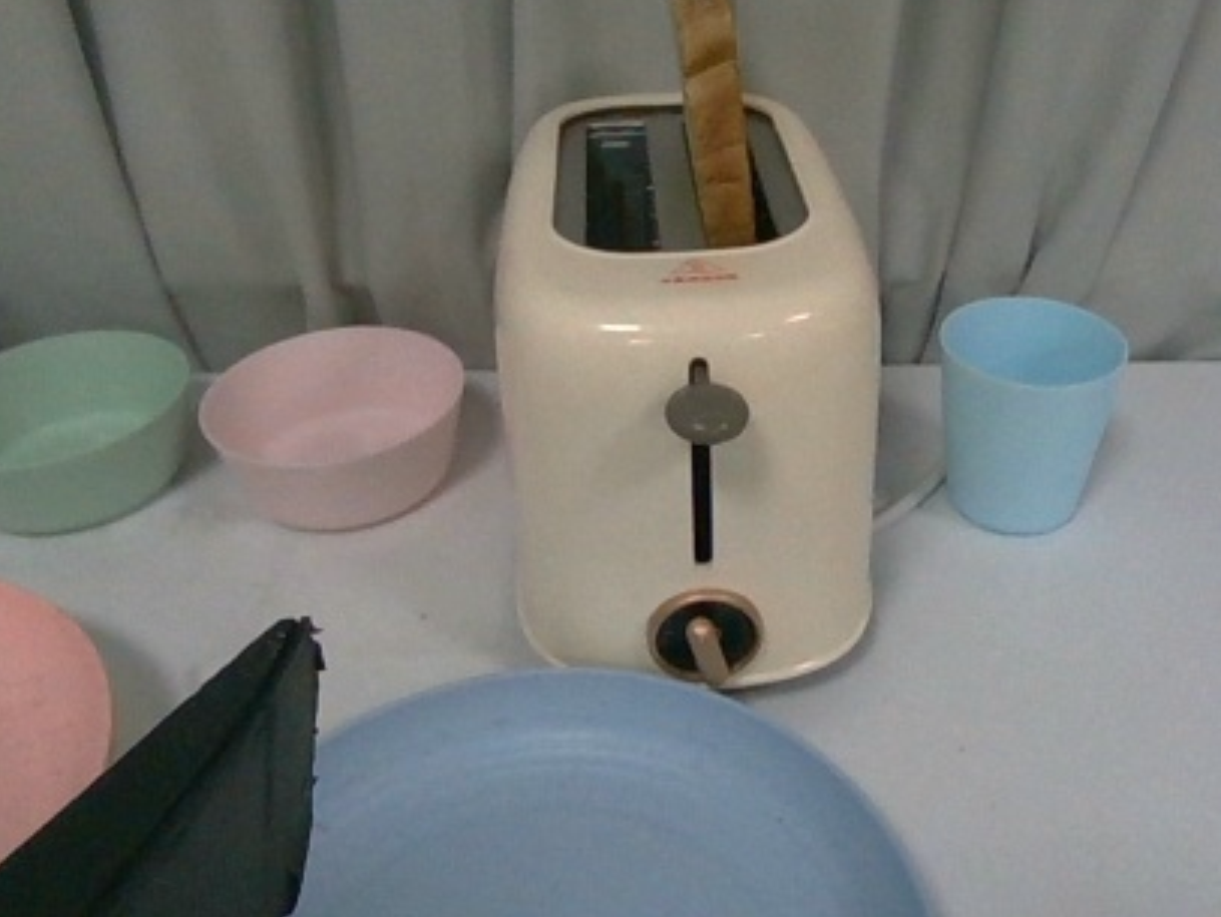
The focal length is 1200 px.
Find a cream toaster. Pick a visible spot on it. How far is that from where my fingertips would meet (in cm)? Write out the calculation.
Where the fingertips would meet: at (754, 626), depth ~ 10.0 cm
Cream toaster: at (690, 386), depth ~ 35.7 cm
Ahead = object depth - fingertip depth = 35.7 - 10.0 = 25.7 cm
Right of the fingertips ~ 0.1 cm
Down from the fingertips ~ -1.4 cm
Distance = sqrt(ahead**2 + right**2 + down**2) = sqrt(25.7**2 + 0.1**2 + (-1.4)**2) = 25.7 cm
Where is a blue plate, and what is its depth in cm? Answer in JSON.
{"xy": [587, 867], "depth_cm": 37.1}
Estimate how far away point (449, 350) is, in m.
0.621
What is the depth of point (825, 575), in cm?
40.9
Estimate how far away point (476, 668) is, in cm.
45.8
